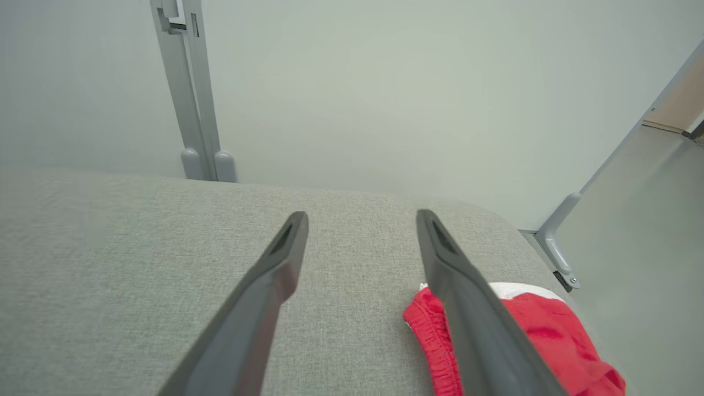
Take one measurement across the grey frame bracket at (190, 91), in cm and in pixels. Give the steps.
True size: about 8.1 cm
Endpoints: (171, 95), (211, 87)
Apparent size = sqrt((211 - 171)^2 + (95 - 87)^2) = 41 px
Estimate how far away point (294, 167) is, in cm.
65.1
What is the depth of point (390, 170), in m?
0.683
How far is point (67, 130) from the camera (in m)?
0.534
